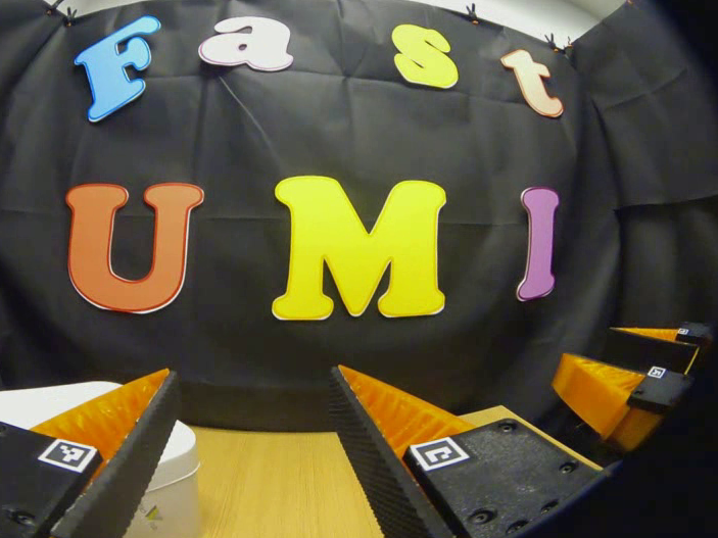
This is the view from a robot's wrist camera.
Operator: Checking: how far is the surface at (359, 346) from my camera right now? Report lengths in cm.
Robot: roughly 61.3 cm
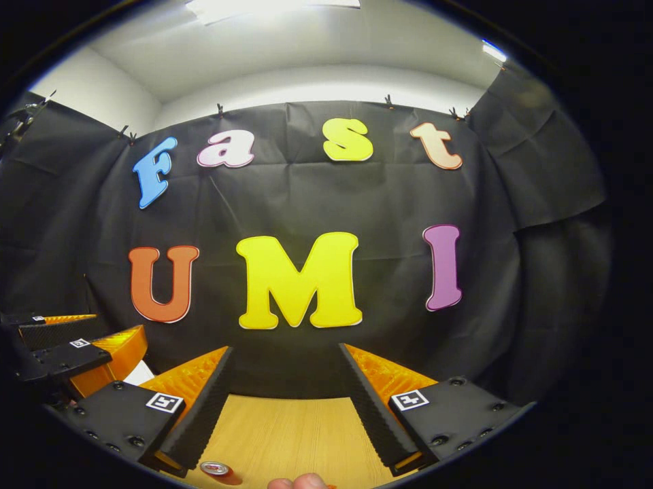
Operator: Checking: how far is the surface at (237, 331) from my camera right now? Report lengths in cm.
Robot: roughly 53.6 cm
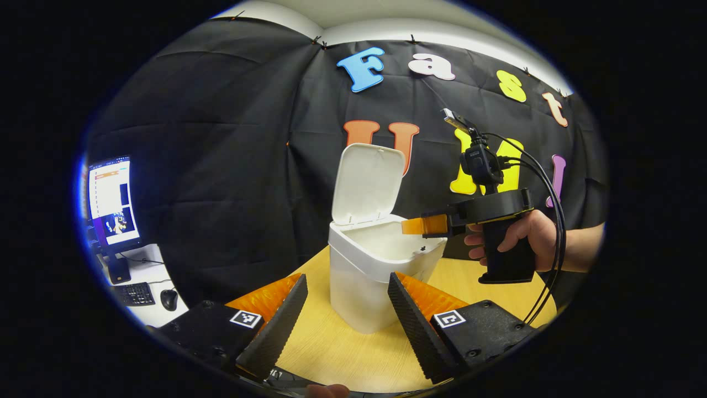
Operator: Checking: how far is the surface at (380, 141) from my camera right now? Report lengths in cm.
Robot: roughly 67.5 cm
